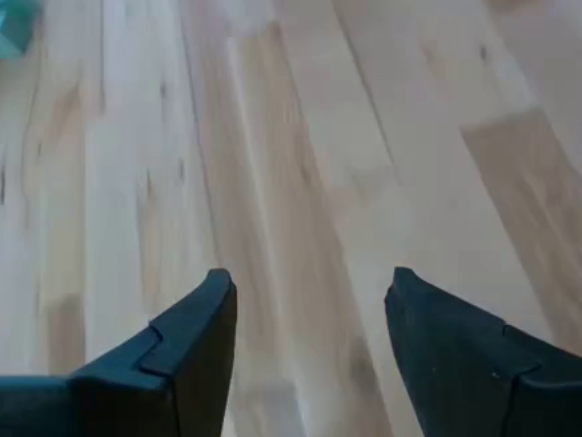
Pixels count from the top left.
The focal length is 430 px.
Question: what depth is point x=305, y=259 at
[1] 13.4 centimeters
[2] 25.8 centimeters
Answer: 2

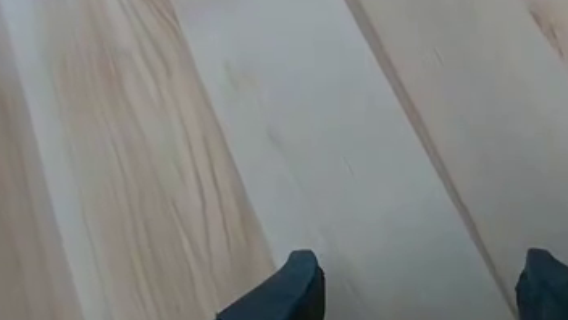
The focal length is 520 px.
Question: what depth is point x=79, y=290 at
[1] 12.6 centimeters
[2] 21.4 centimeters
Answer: 1

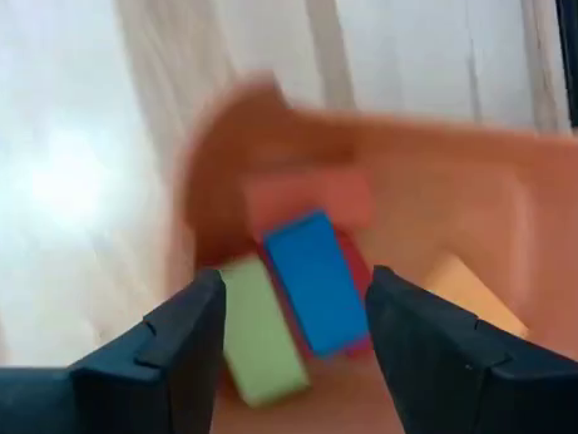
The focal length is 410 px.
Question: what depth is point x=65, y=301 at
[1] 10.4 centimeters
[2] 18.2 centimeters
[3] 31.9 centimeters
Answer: 2

